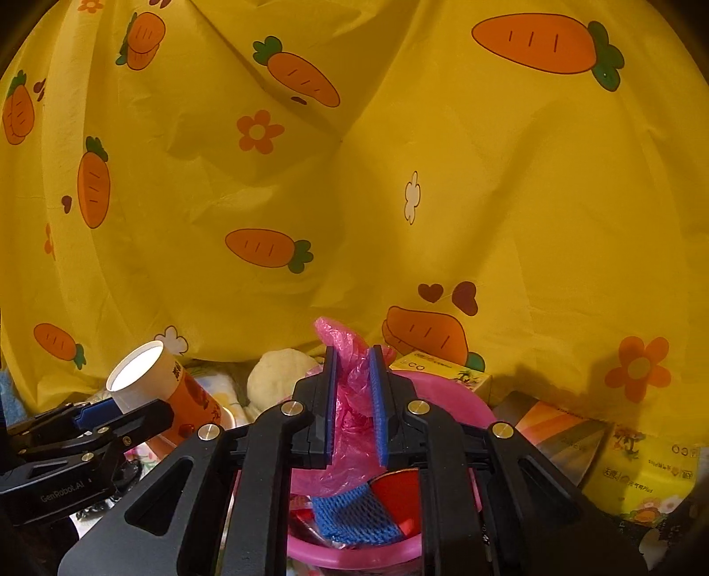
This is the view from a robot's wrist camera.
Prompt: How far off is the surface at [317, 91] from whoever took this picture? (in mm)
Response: 356 millimeters.

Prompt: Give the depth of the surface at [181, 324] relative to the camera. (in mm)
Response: 415 millimeters.

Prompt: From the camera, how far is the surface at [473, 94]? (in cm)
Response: 21.9 centimeters.

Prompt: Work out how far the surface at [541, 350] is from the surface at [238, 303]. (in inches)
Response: 20.1 inches.

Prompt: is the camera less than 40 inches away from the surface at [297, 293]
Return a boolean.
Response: True

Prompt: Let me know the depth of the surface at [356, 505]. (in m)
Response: 0.198 meters.

